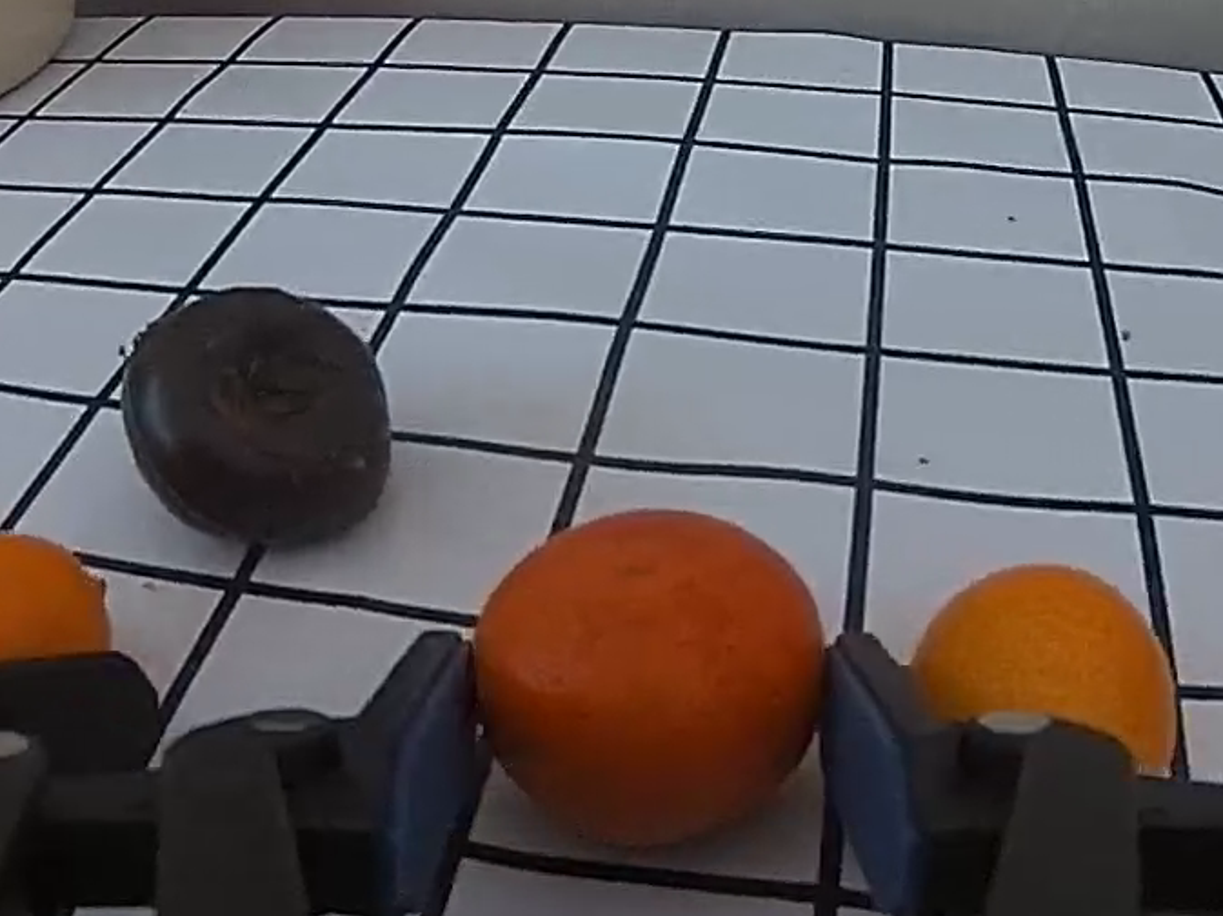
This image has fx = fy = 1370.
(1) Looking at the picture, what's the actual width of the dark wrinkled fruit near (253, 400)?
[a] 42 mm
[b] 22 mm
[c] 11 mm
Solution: [a]
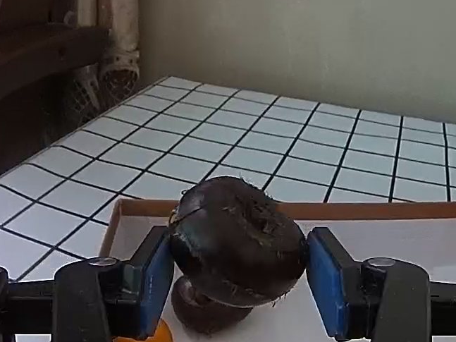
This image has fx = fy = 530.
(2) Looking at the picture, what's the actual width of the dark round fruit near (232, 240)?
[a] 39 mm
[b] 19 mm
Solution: [a]
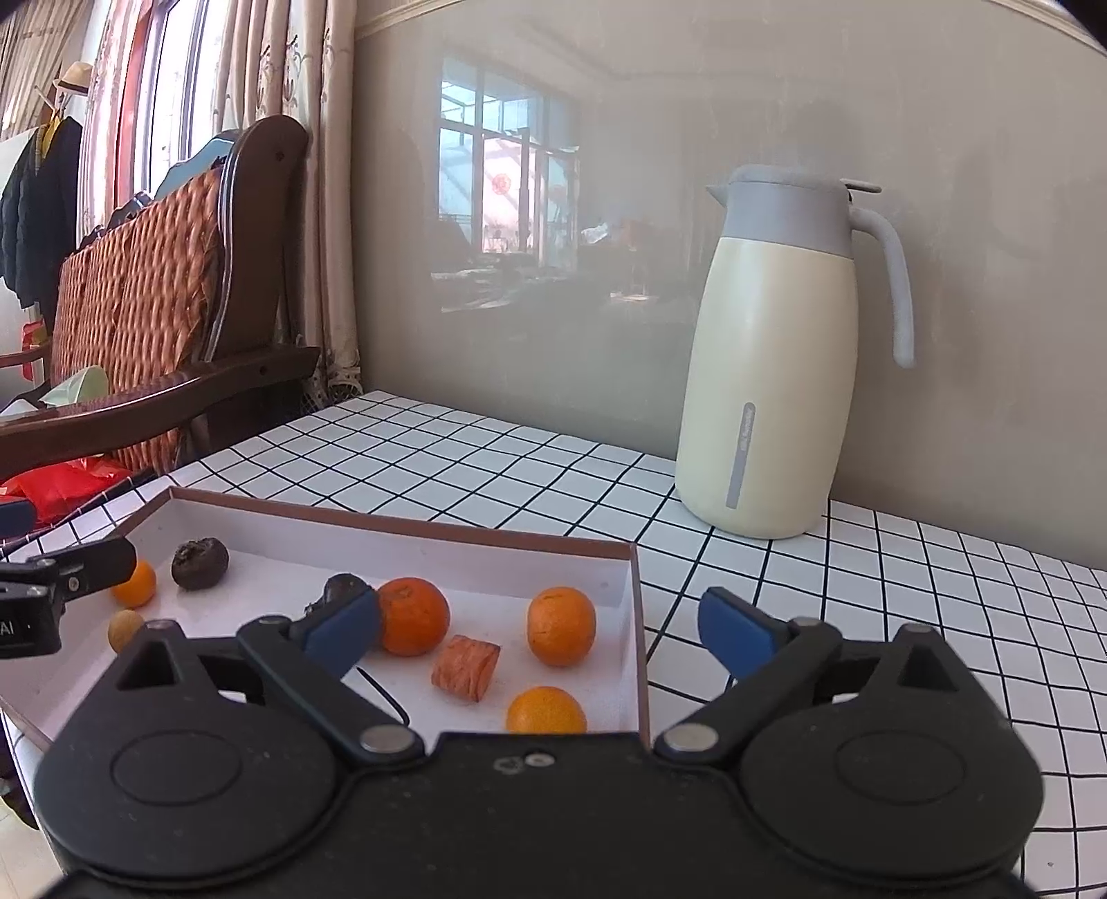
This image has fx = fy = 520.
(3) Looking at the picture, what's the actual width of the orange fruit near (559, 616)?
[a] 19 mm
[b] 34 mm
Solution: [b]
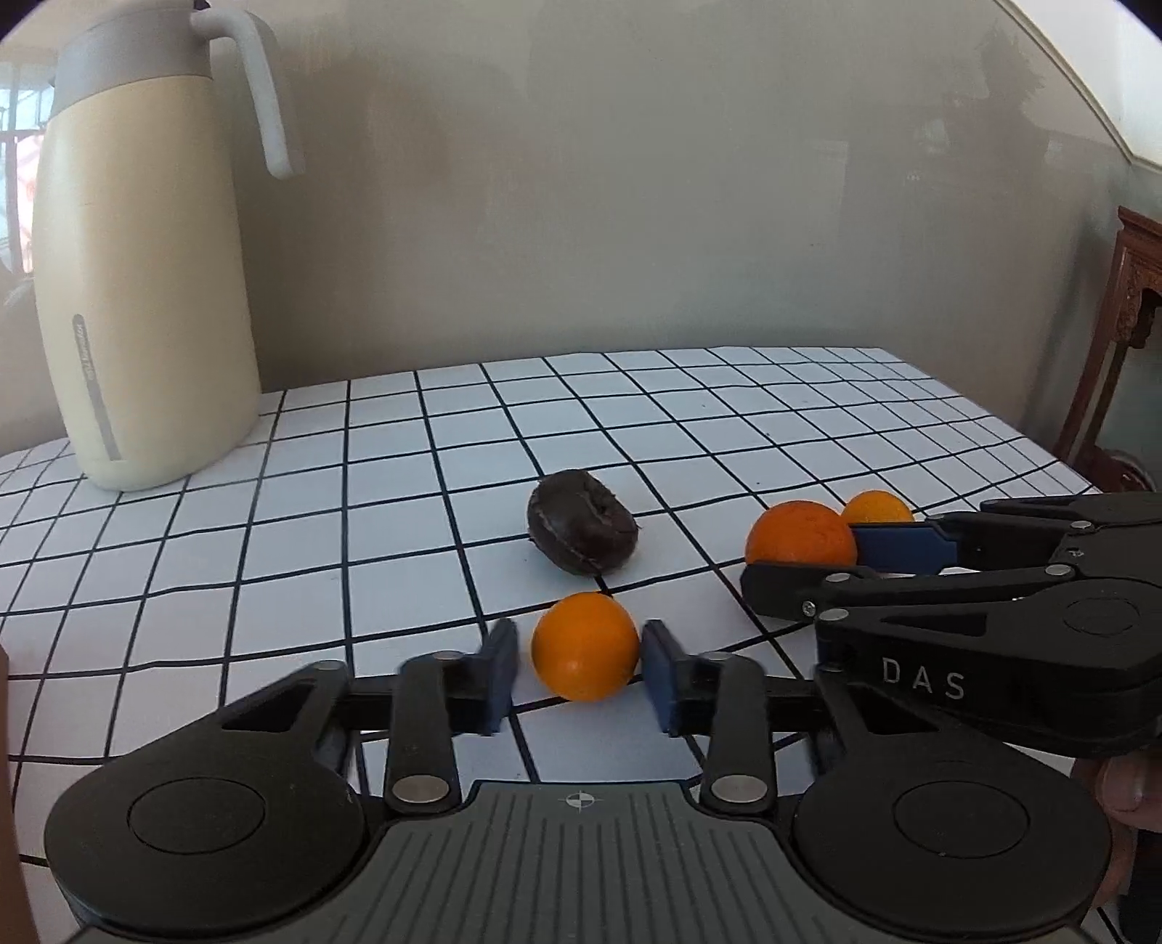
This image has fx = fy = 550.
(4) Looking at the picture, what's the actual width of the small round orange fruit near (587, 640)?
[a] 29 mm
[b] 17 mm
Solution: [a]
